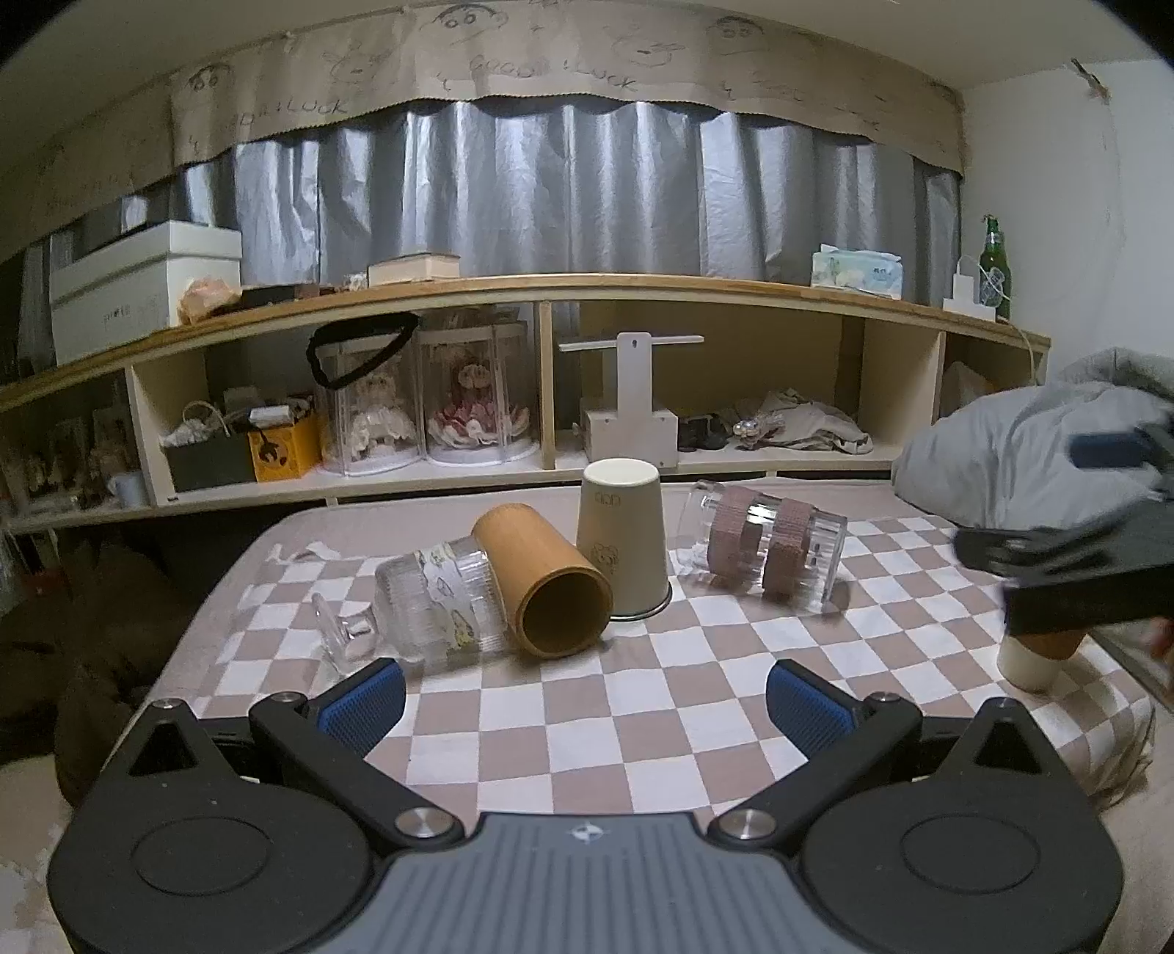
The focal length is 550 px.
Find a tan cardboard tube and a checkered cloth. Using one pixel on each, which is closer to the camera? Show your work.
Tan cardboard tube: pixel (527, 551), depth ≈ 37.3 cm
Checkered cloth: pixel (654, 720), depth ≈ 31.7 cm
Compare the depths: 31.7 < 37.3
Closer: checkered cloth
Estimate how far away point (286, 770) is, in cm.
7.7
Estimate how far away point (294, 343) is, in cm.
90.8
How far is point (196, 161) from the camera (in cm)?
72.6
